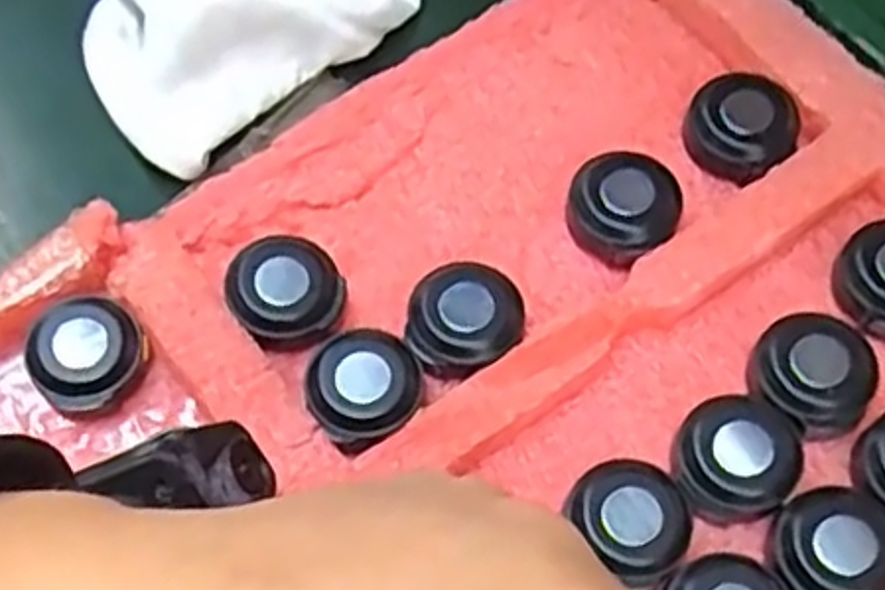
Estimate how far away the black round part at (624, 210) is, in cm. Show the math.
Endpoints: (565, 206), (683, 206)
Real span: about 3.1 cm
Span in pixels = 683 - 565 = 118 px
Focal length: about 1120 px
Depth = focal length * real span / span in pixels = 1120 * 3.1 / 118 = 29.4 cm
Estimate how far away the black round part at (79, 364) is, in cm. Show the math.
Endpoints: (24, 357), (149, 357)
Real span: about 3.1 cm
Span in pixels = 149 - 24 = 125 px
Depth = focal length * real span / span in pixels = 1120 * 3.1 / 125 = 27.8 cm
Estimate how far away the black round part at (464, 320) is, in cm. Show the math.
Endpoints: (405, 322), (525, 322)
Real span: about 3.1 cm
Span in pixels = 525 - 405 = 120 px
Depth = focal length * real span / span in pixels = 1120 * 3.1 / 120 = 28.9 cm
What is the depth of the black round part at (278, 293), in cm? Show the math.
Endpoints: (224, 293), (346, 293)
Real span: about 3.1 cm
Span in pixels = 346 - 224 = 122 px
Depth = focal length * real span / span in pixels = 1120 * 3.1 / 122 = 28.5 cm
